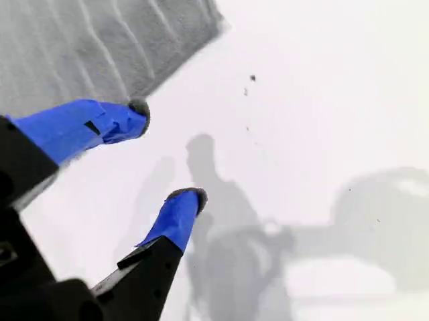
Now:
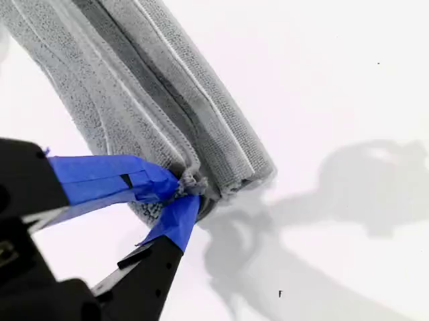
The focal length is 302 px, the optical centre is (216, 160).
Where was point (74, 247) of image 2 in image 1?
out of view
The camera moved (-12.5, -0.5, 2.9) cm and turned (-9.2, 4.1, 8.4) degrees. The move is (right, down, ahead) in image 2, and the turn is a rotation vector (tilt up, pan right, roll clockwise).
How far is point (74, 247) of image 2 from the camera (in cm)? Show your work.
In image 1: out of view, so can't triangulate
Estimated depth ≈ 26.0 cm
